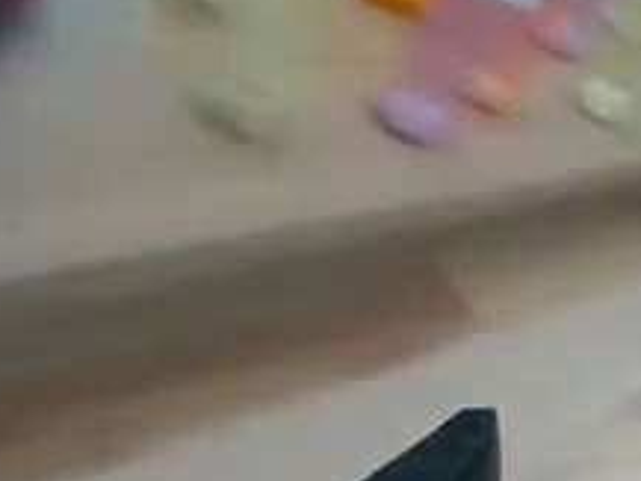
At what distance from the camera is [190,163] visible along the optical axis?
9.87 inches

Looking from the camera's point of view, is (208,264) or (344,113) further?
(344,113)

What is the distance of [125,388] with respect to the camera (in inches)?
9.95

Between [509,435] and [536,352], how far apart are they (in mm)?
43

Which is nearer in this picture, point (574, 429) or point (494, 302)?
point (574, 429)

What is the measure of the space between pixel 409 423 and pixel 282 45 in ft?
0.360

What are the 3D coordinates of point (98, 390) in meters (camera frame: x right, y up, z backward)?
(-0.051, -0.037, -0.250)

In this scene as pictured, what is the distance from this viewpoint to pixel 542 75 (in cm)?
37.0

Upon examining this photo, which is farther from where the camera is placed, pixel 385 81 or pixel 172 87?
pixel 385 81

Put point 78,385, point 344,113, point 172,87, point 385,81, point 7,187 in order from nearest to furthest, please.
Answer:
point 7,187 < point 78,385 < point 172,87 < point 344,113 < point 385,81

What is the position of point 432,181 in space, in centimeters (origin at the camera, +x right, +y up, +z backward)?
(3.4, 1.8, -28.7)

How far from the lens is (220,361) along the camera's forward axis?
270 millimetres

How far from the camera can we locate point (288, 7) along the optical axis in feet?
0.816

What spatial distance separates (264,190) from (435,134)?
74 millimetres

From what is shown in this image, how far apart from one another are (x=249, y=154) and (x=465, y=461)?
18.2cm

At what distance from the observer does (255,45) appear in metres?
0.265

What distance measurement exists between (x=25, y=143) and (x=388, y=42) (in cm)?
14.3

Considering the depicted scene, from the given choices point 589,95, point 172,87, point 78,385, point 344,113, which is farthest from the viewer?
point 589,95

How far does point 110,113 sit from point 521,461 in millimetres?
147

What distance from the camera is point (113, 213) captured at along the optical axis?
228 mm

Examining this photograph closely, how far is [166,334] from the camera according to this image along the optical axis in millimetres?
270

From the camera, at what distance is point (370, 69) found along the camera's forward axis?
12.60 inches

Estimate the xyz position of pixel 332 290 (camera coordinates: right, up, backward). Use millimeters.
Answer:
(5, -16, -305)
